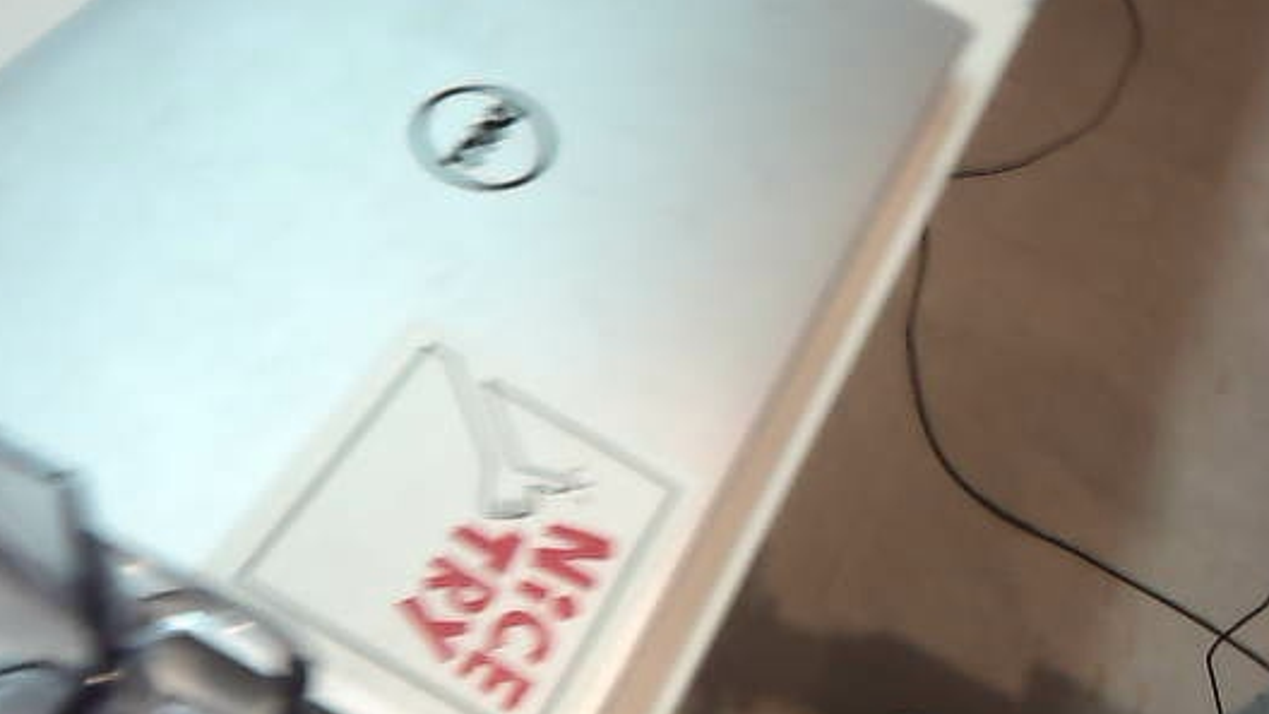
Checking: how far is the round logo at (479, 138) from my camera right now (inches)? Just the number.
12.8
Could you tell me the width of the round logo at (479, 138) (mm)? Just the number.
42
